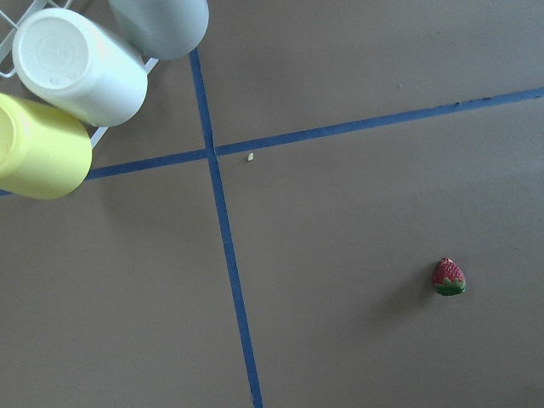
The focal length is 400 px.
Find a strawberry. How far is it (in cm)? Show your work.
Pixel: (448, 278)
Opposite edges: (449, 258), (449, 295)
Apparent size = 295 − 258 = 37 px
Physical size ≈ 3.6 cm
Distance = focal length × physical size ÷ apparent size = 400 × 3.6 ÷ 37 = 38.9 cm
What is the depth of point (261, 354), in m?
0.402
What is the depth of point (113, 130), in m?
0.400
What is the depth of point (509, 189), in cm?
41.6
